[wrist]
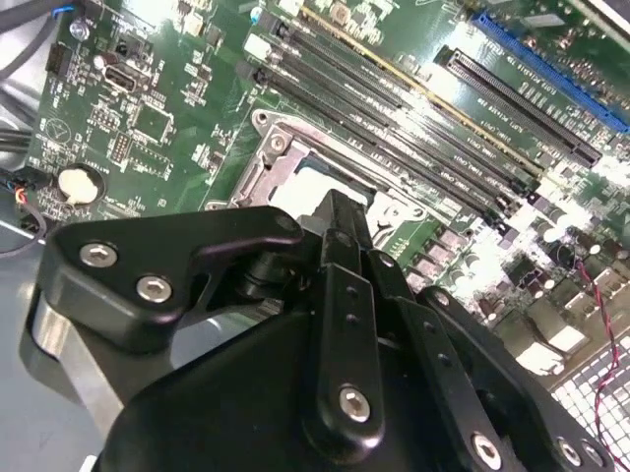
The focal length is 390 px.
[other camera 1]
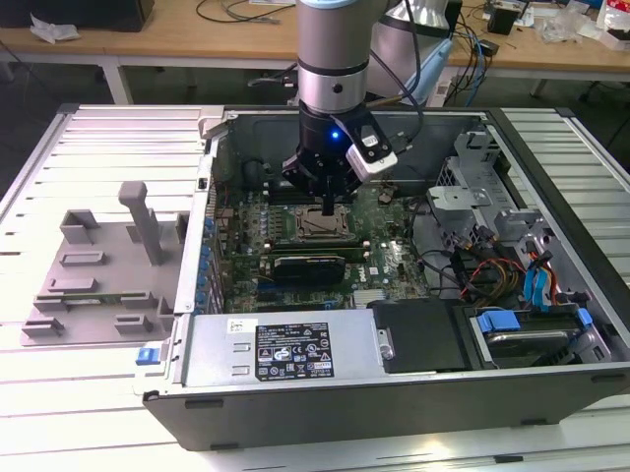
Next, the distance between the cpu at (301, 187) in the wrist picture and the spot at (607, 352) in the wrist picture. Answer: 18.3cm
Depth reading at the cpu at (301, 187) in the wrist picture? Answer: 19.8cm
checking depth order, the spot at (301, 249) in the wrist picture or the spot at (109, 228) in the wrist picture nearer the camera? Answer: The spot at (109, 228) in the wrist picture
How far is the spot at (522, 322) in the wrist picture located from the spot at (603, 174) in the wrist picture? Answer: 9.2cm
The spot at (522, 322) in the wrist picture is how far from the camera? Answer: 23.0cm
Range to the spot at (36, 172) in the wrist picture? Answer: 20.3cm
